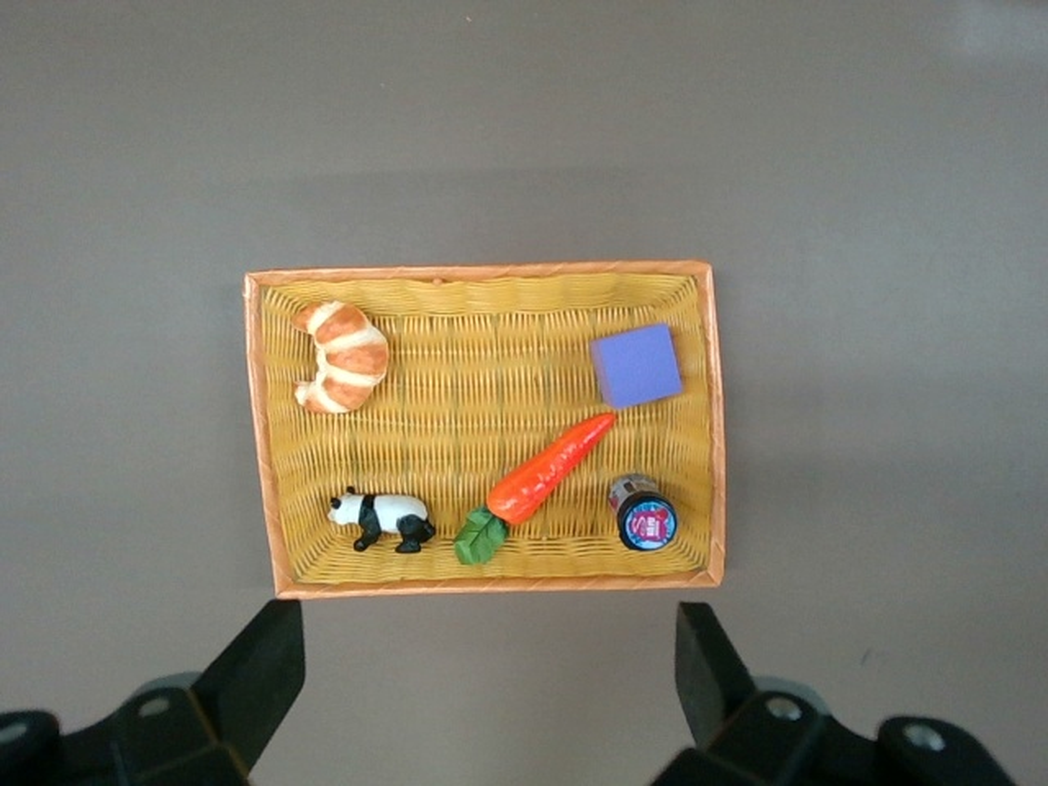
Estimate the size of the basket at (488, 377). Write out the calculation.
Real size ≈ 39.7 cm
Opposite edges: (257, 435), (721, 421)
Apparent size = √((721 − 257)² + (435 − 421)²) = 464 px
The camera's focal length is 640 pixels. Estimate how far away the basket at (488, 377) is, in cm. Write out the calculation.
Depth = focal length × real size / apparent size = 640 × 39.7 / 464 = 54.8 cm
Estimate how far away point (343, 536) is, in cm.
60.0
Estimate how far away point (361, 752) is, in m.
0.631
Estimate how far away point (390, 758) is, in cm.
63.3
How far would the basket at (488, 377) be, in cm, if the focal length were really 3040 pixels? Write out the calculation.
Depth = focal length × real size / apparent size = 3040 × 39.7 / 464 = 260.1 cm
